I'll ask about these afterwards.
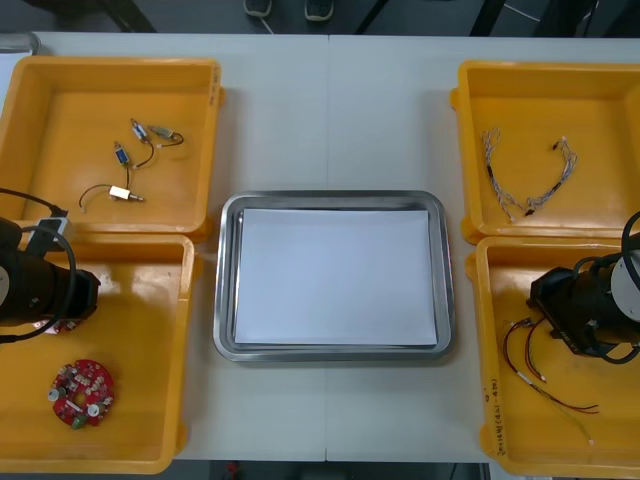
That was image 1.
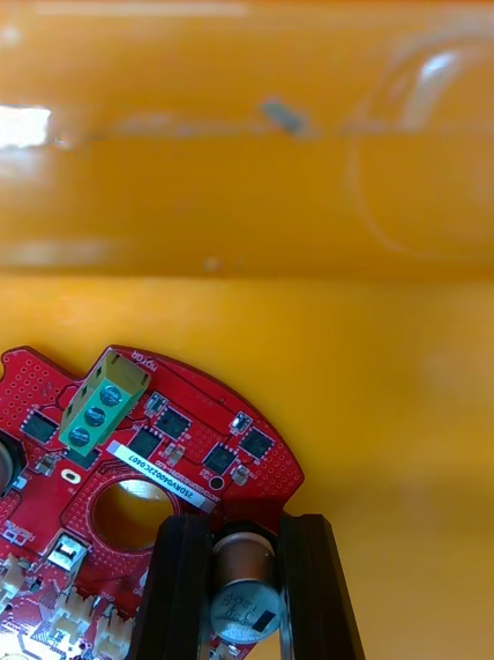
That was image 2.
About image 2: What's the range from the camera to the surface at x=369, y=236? 3.8 inches.
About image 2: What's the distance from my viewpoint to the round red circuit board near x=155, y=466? 4.2 inches.
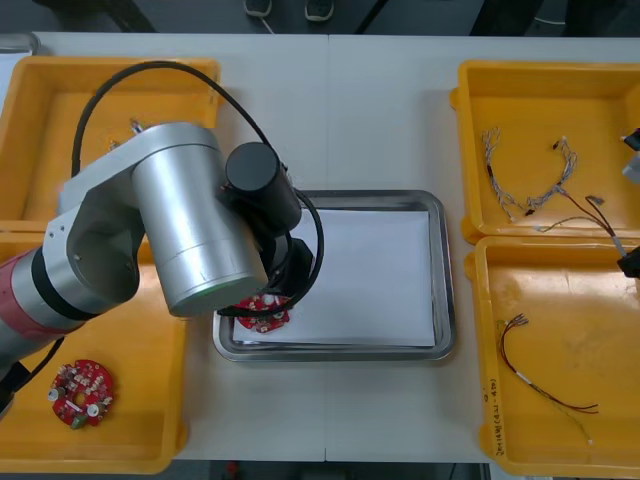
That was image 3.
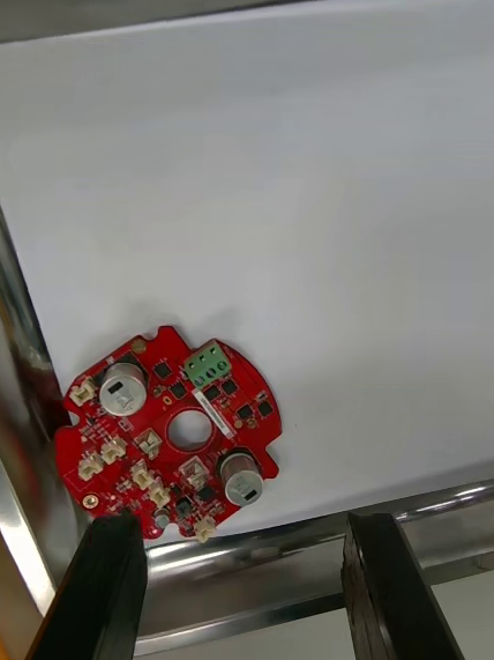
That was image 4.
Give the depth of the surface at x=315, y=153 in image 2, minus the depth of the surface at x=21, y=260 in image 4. -3.0 inches.
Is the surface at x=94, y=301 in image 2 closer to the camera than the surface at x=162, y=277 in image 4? Yes.
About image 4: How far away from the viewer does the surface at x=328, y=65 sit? 6.3 inches.
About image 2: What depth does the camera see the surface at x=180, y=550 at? 3.6 inches.
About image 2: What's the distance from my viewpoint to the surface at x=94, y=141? 3.6 inches.
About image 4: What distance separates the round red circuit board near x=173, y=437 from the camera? 7.7 inches.
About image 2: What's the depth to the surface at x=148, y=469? 4.2 inches.
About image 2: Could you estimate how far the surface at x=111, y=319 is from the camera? 4.0 inches.
